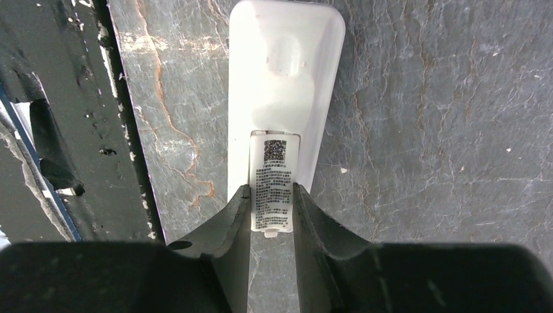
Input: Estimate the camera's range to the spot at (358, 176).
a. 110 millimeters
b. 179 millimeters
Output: b
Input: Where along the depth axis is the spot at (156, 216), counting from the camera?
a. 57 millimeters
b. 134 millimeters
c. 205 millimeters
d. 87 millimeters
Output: c
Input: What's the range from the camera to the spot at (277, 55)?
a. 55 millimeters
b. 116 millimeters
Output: b
